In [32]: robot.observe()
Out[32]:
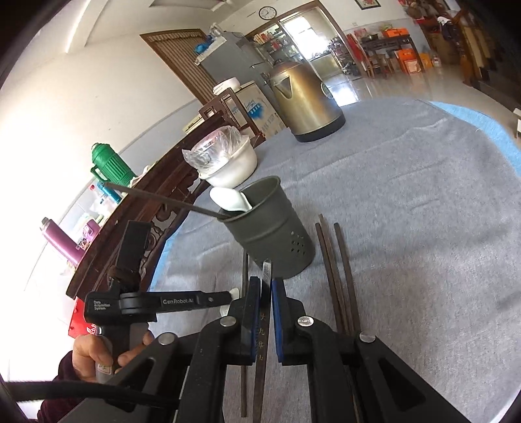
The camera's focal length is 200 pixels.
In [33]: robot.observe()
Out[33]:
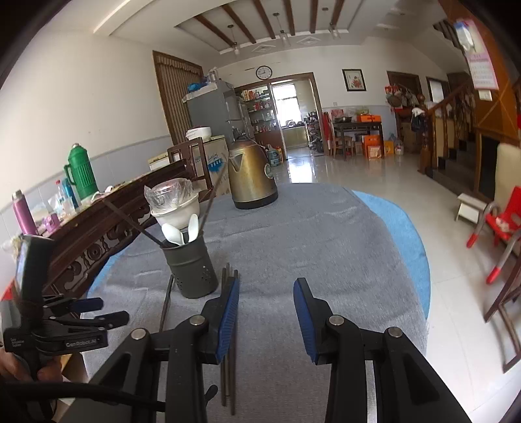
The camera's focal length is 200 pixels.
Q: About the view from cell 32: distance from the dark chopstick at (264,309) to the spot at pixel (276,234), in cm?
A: 10.6 centimeters
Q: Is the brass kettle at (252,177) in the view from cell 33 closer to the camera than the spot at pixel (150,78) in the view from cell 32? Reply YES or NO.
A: YES
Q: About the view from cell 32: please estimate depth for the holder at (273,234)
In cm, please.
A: 20.5 centimeters
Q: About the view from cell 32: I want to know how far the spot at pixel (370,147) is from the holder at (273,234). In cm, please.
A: 26.9 centimeters
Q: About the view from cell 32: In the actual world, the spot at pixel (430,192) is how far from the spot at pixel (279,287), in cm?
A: 23.3 centimeters
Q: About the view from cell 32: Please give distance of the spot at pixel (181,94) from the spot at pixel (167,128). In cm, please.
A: 59.1 centimeters
